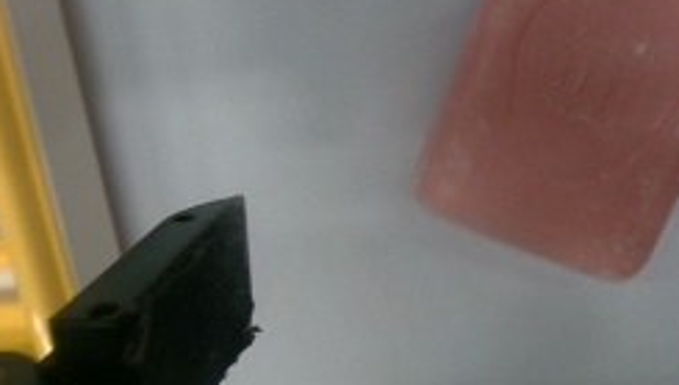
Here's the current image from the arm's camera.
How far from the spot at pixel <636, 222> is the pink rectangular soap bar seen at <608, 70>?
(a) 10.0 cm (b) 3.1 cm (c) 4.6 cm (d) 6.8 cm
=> b
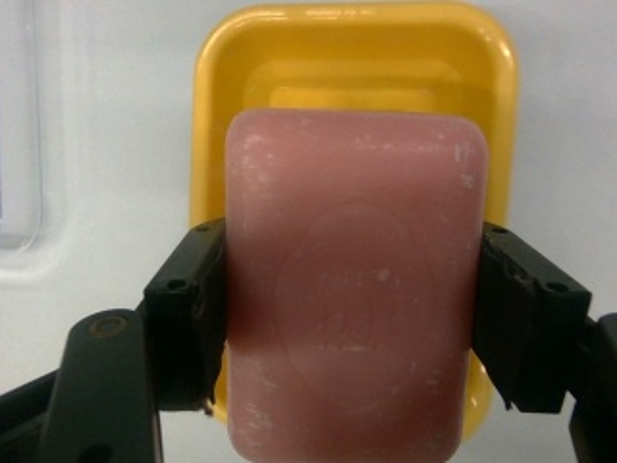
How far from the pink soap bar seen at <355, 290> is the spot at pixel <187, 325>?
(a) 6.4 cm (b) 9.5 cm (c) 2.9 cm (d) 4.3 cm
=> c
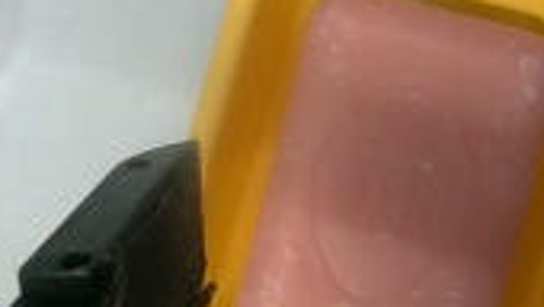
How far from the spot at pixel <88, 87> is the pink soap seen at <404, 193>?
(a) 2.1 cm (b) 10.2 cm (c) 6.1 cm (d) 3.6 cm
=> b
